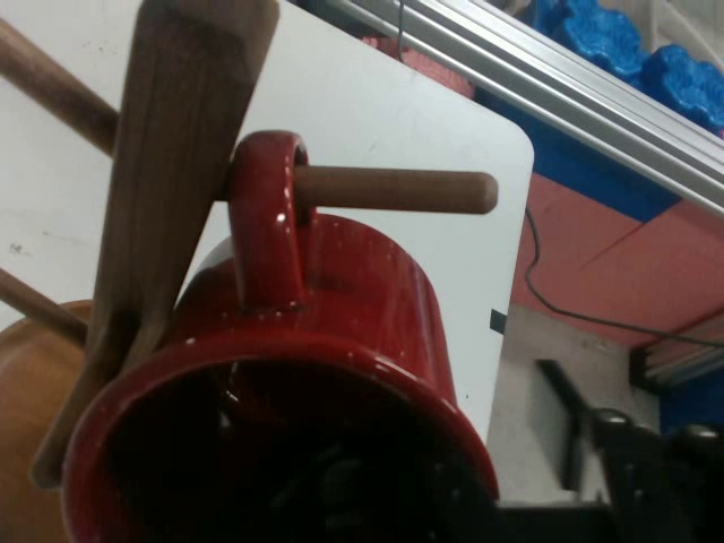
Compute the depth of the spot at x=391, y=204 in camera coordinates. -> about 5.8 inches
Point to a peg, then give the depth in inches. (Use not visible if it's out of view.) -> x=397, y=190, 5.7 inches
